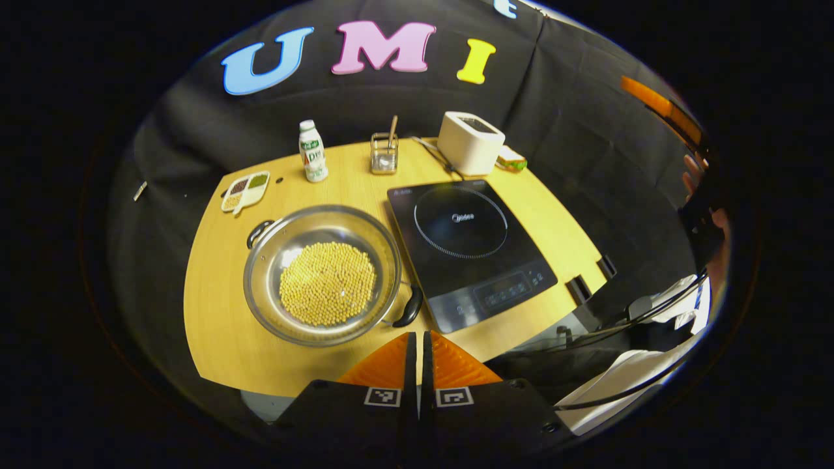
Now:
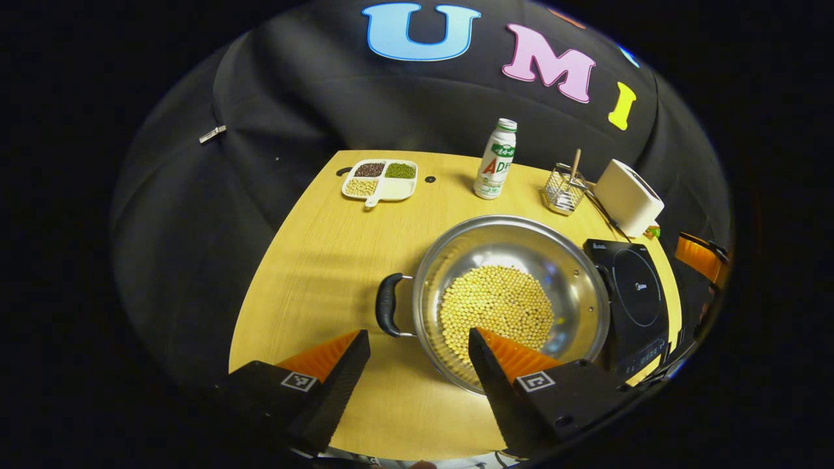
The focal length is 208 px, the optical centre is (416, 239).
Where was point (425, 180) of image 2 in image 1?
[275, 182]
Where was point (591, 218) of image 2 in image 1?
[423, 169]
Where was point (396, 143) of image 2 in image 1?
[266, 156]
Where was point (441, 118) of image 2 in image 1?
[286, 127]
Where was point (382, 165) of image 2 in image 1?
[246, 180]
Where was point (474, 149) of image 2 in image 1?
hidden
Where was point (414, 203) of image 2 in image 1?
[265, 202]
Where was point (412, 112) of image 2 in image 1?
[264, 130]
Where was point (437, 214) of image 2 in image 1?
[277, 205]
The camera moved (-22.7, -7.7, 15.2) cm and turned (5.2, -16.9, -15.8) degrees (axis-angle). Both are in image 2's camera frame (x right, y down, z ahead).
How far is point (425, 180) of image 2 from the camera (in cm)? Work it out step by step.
Same point in image 1: (275, 182)
Lens distortion: too large to triangulate
Depth by eye ≈ 48.4 cm
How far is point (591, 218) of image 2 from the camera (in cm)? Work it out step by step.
Same point in image 1: (423, 169)
Lens distortion: too large to triangulate
Depth by eye ≈ 42.5 cm
